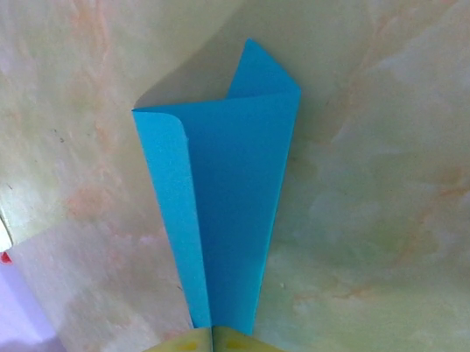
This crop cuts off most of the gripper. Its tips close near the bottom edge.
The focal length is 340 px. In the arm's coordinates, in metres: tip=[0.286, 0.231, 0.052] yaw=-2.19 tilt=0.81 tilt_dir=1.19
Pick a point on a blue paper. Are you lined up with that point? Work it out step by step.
Blue paper: pixel (215, 153)
Going straight down, the gripper lands at: (292, 271)
Error right in the picture ≈ -0.014 m
Error up in the picture ≈ 0.046 m
Picture right, in the arm's axes = (cos(yaw), sin(yaw)) = (cos(-2.19), sin(-2.19)) = (-0.580, -0.814)
Picture up, in the arm's axes = (-sin(yaw), cos(yaw)) = (0.814, -0.580)
Move = error right · picture right + error up · picture up = -0.014 · (-0.580, -0.814) + 0.046 · (0.814, -0.580) = (0.046, -0.015) m
Goal = tip + move = (0.286, 0.231) + (0.046, -0.015) = (0.332, 0.216) m
Length of the move = √(0.046² + (-0.015)²) = 0.048 m
Lined up (within 0.02 m)? 0.048 ≥ 0.02, so no
